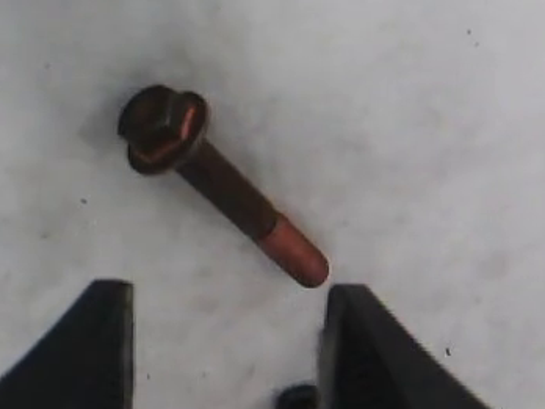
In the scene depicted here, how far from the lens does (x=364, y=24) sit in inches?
6.74

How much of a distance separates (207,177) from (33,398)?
0.294 feet

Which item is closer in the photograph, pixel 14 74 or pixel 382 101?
pixel 14 74

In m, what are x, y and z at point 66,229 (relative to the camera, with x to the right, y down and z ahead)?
(-0.047, 0.006, 0.174)

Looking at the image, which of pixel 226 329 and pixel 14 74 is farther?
pixel 226 329

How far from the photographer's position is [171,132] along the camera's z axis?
0.494 feet

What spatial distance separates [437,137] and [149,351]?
9.3cm

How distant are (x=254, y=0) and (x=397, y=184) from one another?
0.067 metres

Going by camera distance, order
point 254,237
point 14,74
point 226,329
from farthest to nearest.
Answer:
point 226,329, point 254,237, point 14,74

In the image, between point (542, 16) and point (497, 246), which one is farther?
point (497, 246)

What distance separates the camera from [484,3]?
7.07 inches

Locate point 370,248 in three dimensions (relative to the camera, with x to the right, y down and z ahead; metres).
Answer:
(0.026, 0.012, 0.212)

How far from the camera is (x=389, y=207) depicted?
8.11 inches

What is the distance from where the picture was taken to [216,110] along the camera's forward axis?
0.171m

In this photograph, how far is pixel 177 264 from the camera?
0.629 ft

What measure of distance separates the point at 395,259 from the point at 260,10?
8.8 cm

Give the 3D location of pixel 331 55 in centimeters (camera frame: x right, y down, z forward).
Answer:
(1.3, -3.4, 17.3)

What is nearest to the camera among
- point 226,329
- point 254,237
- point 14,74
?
point 14,74

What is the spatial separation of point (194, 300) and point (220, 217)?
0.084 feet

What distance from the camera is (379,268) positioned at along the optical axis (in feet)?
0.713

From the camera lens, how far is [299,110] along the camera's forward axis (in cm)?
17.8

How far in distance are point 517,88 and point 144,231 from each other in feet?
0.327

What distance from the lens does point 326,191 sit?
19.5 centimetres
